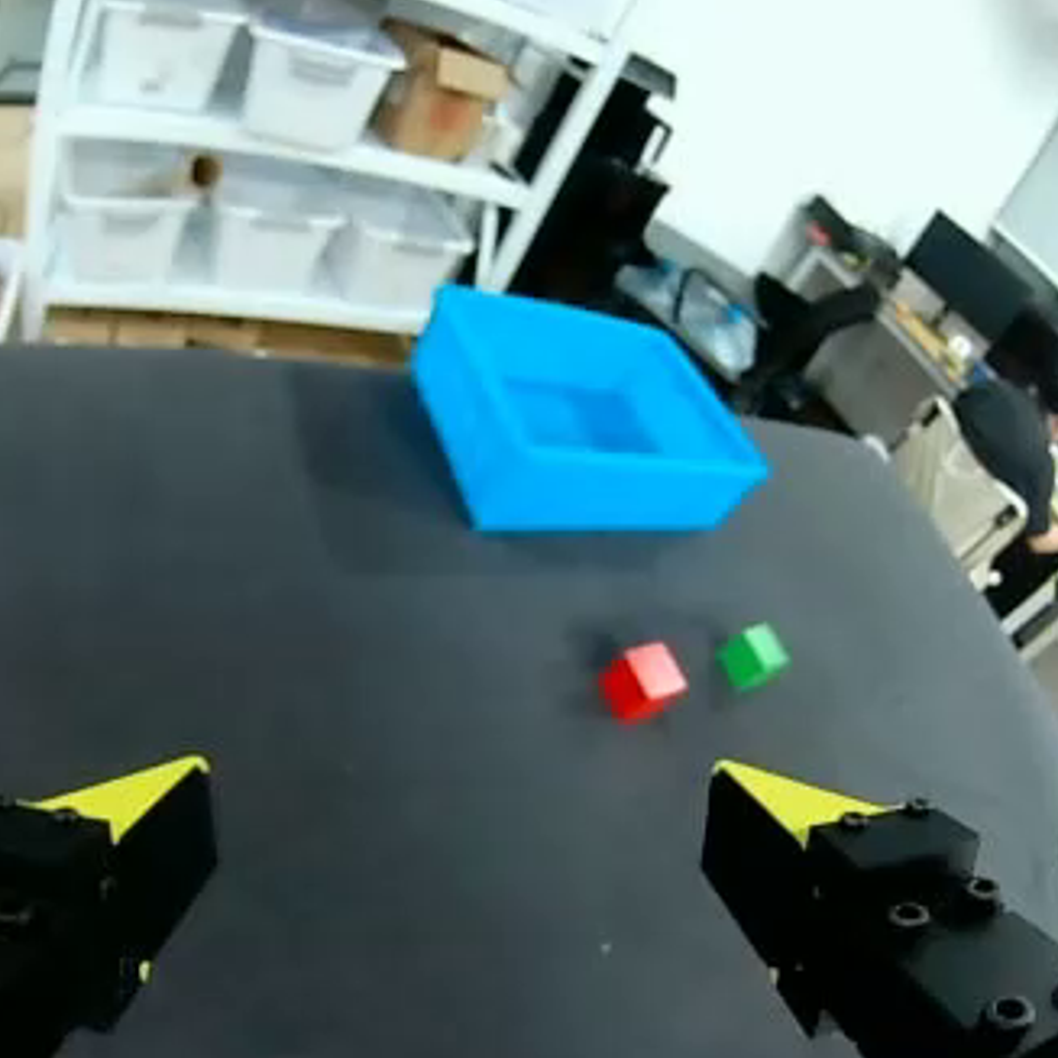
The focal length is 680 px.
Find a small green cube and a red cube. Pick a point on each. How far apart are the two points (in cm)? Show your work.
Small green cube: pixel (749, 658), depth ≈ 40.3 cm
Red cube: pixel (642, 681), depth ≈ 34.5 cm
Difference across the image ≈ 8.9 cm
Depth difference = 40.3 - 34.5 = 5.8 cm
Total distance = √(difference across the image² + depth difference²) = √(8.9² + 5.8²) = 10.6 cm
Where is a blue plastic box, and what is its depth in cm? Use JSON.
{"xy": [577, 422], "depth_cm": 54.0}
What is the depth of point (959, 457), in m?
1.51
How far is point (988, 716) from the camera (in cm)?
53.2
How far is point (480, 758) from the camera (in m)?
0.31
